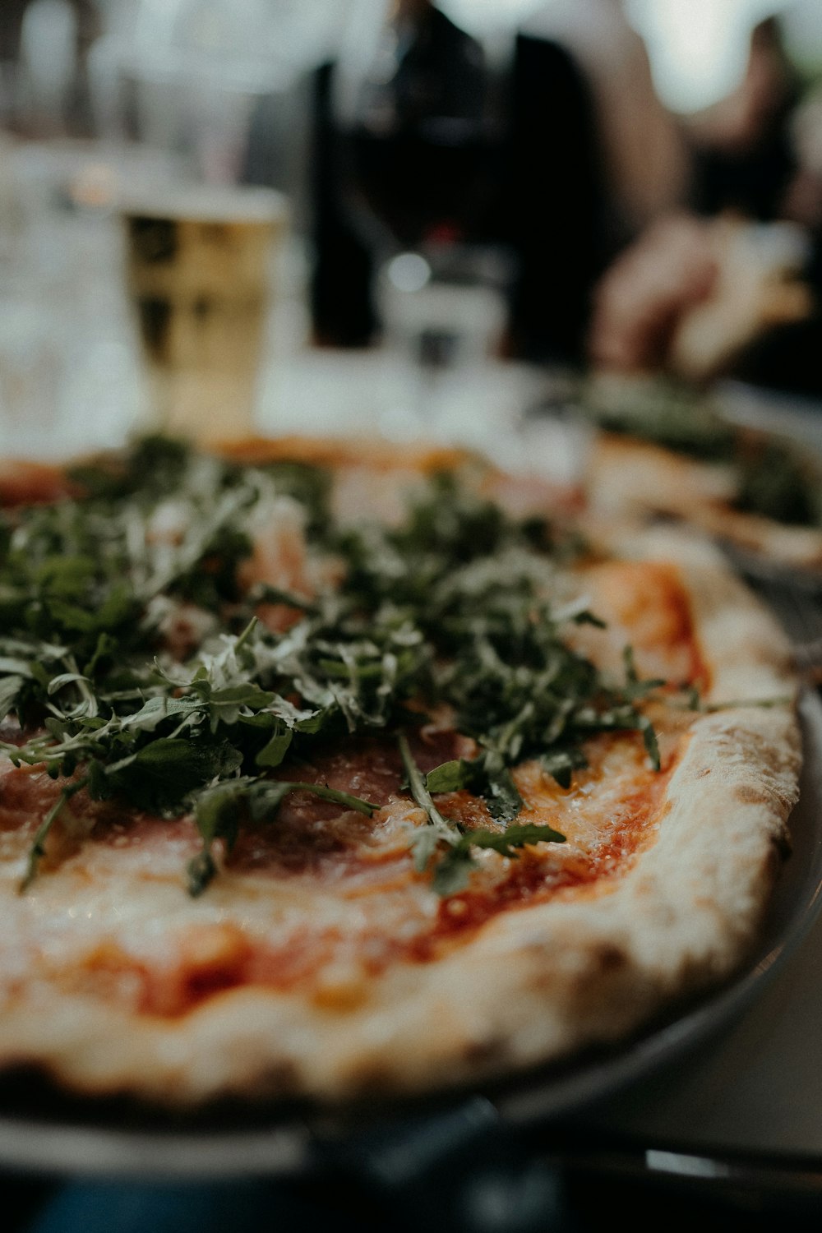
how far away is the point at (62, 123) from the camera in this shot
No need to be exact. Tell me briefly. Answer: Estimated at 65 cm.
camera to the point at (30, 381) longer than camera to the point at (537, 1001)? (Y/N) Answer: Y
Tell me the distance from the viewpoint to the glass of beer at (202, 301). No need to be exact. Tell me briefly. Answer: 62 cm, roughly.
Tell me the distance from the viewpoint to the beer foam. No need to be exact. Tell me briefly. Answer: Approximately 62 cm.
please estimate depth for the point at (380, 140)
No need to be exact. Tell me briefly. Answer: 60 cm, roughly.
